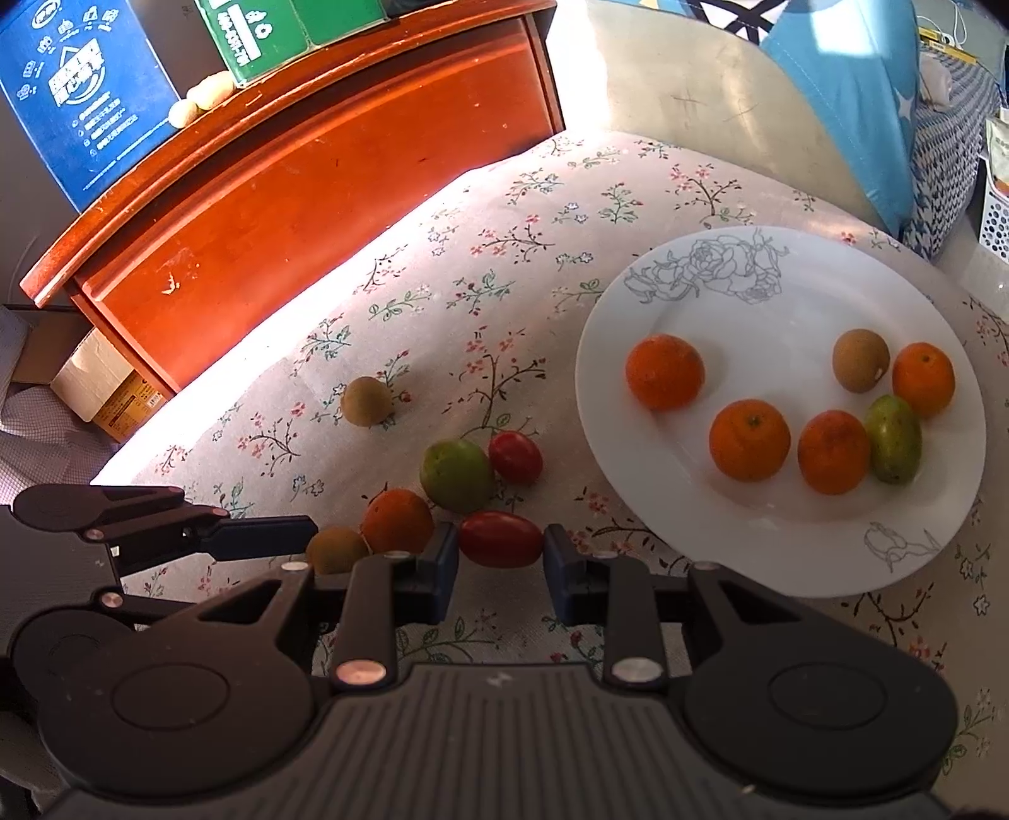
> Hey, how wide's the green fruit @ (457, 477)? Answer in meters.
0.029 m
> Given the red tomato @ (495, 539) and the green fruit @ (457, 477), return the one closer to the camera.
the red tomato
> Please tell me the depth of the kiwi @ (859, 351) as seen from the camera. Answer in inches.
6.0 in
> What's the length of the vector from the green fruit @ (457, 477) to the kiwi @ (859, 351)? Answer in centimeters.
17.8 cm
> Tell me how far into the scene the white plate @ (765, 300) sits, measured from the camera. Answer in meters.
0.207 m
